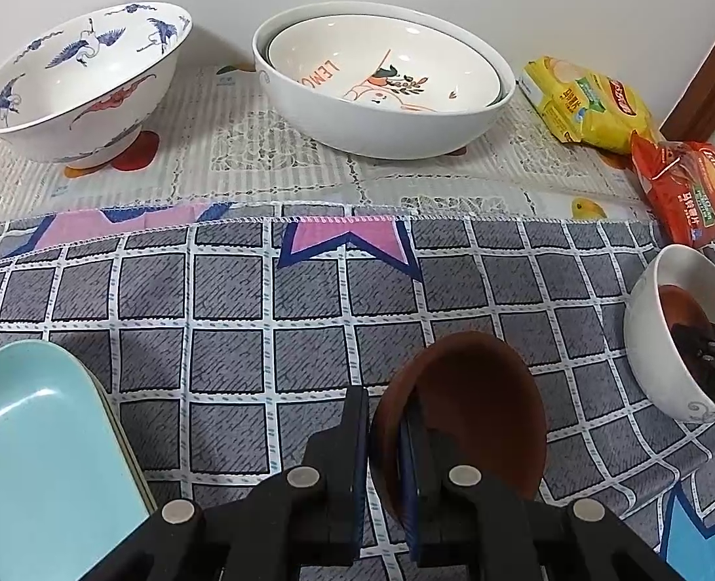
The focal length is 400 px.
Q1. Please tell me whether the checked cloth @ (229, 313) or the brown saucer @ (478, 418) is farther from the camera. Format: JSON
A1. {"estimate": "checked cloth"}

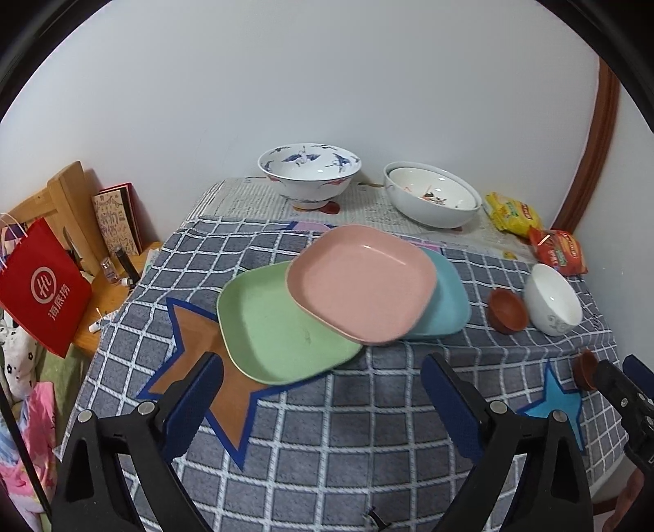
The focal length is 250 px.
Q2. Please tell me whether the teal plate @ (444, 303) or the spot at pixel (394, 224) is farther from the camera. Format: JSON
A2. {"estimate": "spot at pixel (394, 224)"}

